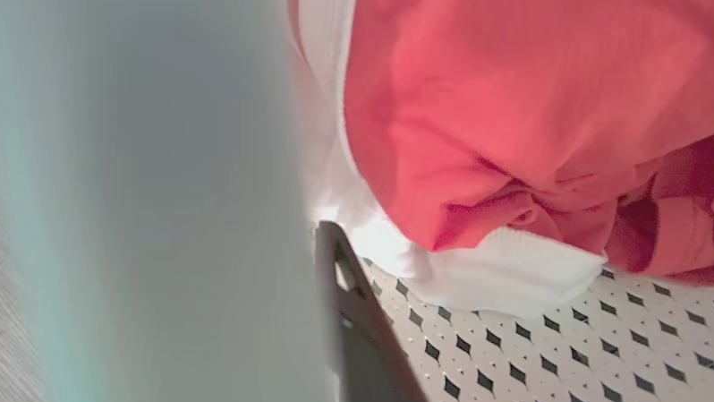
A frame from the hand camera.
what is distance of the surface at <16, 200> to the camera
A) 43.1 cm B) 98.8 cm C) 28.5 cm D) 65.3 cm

C)

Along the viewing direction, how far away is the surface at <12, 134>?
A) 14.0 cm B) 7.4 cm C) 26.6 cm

C)

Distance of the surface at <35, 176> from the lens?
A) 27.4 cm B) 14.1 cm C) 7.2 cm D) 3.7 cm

A)

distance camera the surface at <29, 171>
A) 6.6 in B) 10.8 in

B)

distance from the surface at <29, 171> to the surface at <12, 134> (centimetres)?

2.6 cm.

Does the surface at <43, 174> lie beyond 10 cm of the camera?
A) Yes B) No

A)

